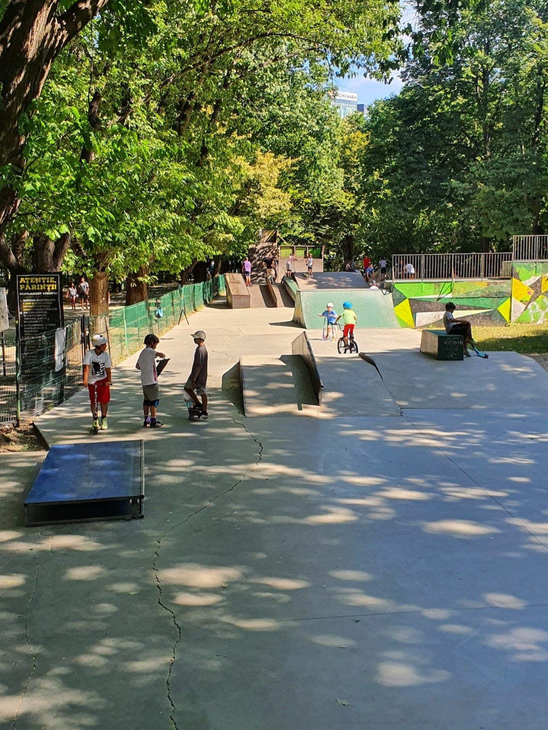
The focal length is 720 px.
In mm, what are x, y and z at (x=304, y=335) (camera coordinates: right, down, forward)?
(684, -652, 16223)

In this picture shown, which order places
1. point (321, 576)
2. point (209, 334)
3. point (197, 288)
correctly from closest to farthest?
point (321, 576), point (209, 334), point (197, 288)

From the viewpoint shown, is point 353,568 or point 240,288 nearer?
point 353,568

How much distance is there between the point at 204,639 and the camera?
5547 mm

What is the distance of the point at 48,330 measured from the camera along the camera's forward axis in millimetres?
14532

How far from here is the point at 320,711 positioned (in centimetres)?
461

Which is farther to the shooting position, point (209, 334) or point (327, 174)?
point (327, 174)

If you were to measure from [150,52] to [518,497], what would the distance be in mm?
13983

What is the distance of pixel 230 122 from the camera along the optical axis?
27.5m

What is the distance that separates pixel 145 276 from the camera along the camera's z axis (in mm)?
27004

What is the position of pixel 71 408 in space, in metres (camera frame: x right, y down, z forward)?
(-3.87, 0.83, 13.82)

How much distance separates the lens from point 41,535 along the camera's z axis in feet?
25.6

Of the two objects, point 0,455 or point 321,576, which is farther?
point 0,455

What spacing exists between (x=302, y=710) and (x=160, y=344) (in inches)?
725

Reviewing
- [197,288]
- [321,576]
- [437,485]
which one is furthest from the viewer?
[197,288]

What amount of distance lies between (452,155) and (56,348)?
3194cm

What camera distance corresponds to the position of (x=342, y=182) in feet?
166

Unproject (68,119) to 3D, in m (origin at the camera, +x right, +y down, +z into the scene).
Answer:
(-4.12, -4.92, 14.58)

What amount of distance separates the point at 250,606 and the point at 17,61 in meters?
7.77

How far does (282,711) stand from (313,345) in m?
15.2

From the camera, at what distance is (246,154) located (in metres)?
28.0

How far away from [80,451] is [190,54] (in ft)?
49.8

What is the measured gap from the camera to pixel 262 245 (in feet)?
158
